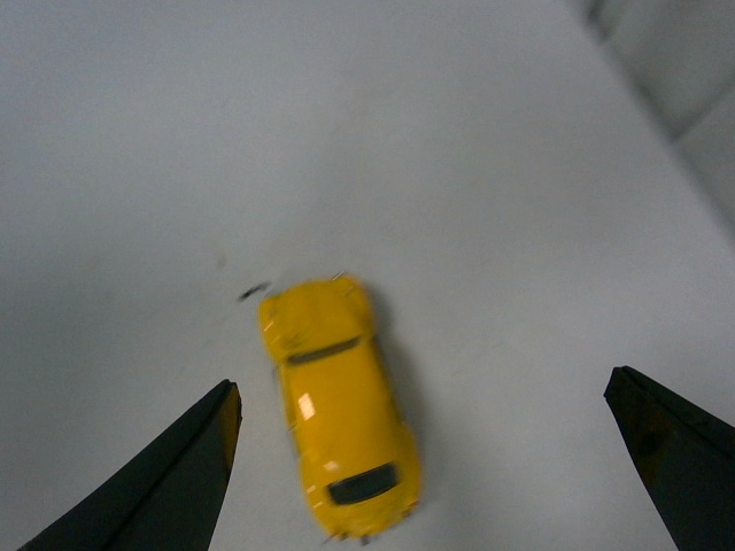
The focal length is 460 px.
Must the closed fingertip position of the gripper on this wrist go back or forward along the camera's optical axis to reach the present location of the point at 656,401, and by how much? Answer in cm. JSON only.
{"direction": "back", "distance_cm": 1.8}

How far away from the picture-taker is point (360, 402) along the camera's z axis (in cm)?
16.6

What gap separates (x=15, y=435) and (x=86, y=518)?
17.1 cm

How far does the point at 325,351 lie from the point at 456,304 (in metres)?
0.076

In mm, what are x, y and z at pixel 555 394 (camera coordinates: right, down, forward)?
(85, 52, 207)

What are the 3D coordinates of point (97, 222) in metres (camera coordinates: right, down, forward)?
(-0.137, -0.030, 0.230)

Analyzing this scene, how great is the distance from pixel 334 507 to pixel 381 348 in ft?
0.241

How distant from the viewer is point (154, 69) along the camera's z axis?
0.265 meters

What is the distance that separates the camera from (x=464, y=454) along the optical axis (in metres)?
0.197

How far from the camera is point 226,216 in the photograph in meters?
0.233

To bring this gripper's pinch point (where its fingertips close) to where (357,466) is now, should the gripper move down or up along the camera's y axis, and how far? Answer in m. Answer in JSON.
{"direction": "down", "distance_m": 0.043}

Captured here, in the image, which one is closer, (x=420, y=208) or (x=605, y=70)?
(x=420, y=208)

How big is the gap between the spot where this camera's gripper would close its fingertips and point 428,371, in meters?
0.112

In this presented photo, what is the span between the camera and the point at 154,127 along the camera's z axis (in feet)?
0.822

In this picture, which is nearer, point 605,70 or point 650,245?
point 650,245

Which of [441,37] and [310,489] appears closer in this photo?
[310,489]

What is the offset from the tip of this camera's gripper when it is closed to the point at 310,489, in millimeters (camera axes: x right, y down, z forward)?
(-28, 52, 62)

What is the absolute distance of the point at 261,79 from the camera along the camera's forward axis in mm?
265

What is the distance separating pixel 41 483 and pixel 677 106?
35.1 cm

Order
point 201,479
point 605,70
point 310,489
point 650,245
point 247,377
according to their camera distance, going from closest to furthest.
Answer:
1. point 201,479
2. point 310,489
3. point 247,377
4. point 650,245
5. point 605,70

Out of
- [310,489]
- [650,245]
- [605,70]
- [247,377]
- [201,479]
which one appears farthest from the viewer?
[605,70]

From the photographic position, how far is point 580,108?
0.875 feet

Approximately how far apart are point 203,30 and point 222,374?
0.211 metres

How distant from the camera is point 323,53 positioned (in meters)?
0.274

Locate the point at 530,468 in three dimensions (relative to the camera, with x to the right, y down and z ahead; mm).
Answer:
(70, 81, 196)

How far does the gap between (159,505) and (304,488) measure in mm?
100

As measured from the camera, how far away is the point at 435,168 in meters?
0.248
